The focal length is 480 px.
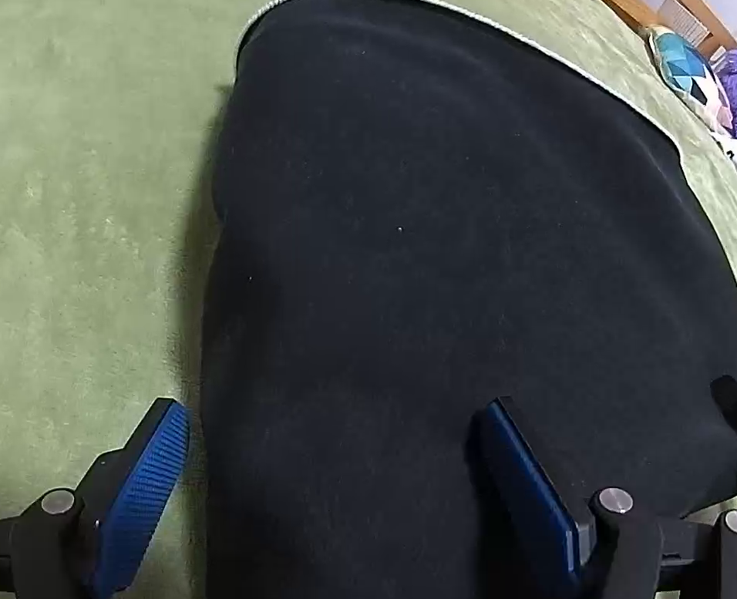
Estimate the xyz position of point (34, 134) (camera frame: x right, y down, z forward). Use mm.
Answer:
(-138, -68, 154)

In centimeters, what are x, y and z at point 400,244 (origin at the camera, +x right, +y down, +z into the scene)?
(0.9, -1.5, 12.7)

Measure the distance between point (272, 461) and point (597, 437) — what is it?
0.097m

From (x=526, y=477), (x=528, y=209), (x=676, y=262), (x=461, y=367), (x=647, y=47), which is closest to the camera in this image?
(x=526, y=477)

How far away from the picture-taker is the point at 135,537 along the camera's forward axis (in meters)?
0.073

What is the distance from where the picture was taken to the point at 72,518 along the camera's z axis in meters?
0.063

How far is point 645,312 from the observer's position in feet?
0.580

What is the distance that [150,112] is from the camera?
18.6cm

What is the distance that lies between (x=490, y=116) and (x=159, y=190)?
5.22 inches

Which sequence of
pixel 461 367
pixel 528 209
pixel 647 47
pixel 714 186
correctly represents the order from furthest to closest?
1. pixel 647 47
2. pixel 714 186
3. pixel 528 209
4. pixel 461 367

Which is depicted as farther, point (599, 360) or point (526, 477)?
point (599, 360)

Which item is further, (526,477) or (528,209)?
(528,209)

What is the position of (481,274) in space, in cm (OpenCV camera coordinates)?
(3.3, -0.7, 13.7)

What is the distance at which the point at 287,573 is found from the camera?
8.7 cm

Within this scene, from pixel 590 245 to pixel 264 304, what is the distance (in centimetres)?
13.2

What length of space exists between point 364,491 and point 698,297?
8.33 inches

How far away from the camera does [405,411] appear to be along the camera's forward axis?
10.5 cm

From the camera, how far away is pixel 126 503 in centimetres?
7.3

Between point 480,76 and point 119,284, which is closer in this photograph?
point 119,284

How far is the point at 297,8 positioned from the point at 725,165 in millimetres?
1077

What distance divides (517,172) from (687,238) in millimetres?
128

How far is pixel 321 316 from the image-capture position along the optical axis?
0.108 meters

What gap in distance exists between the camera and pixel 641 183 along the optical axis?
0.683ft
